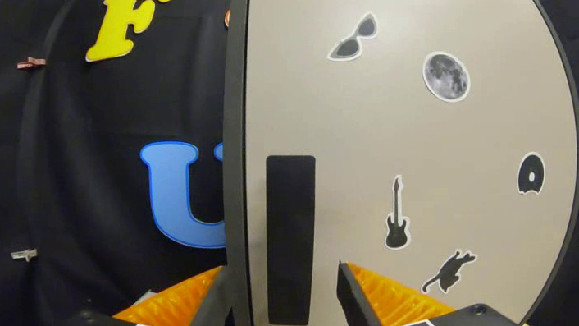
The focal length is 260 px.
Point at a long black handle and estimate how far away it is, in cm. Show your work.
Location: (289, 169)
Endpoints: (266, 240), (313, 240)
Size in the image = 313 - 266 = 47 px
Real size: about 3.1 cm
Distance from the camera = focal length * real size / size in the image = 260 * 3.1 / 47 = 17.1 cm
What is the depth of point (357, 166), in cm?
17.4
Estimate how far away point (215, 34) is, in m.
0.595
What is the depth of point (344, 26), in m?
0.180
